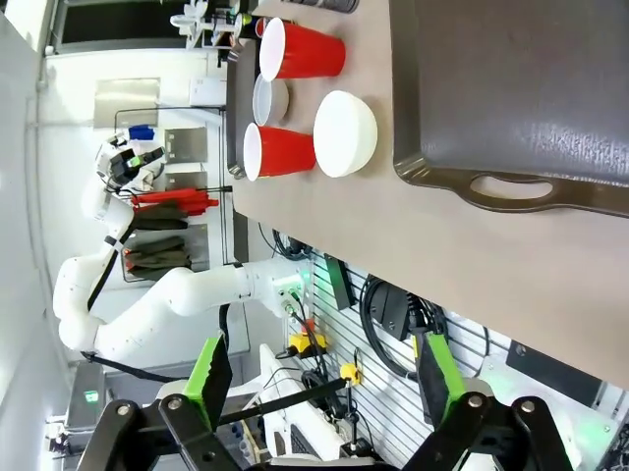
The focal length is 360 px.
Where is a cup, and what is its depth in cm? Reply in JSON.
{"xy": [273, 151], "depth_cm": 55.1}
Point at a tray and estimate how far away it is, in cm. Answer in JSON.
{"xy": [512, 87], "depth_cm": 25.9}
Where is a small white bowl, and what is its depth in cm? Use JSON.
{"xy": [269, 93], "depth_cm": 64.1}
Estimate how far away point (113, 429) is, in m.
0.077
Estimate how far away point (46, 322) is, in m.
3.651
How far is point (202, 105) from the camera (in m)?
4.106
